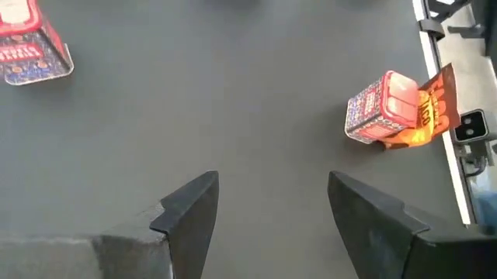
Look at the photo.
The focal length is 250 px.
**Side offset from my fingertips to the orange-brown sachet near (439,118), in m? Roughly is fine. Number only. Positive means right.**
+0.20

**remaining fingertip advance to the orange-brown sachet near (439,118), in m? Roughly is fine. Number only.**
0.18

